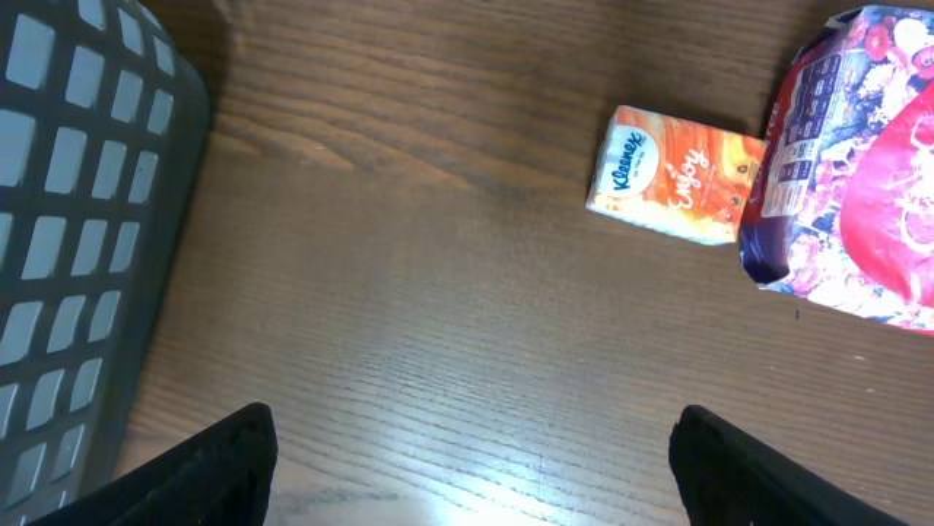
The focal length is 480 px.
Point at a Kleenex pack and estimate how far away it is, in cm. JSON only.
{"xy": [674, 177], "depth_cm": 23.0}
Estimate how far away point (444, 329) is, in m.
0.275
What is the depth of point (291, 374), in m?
0.285
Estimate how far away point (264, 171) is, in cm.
28.6
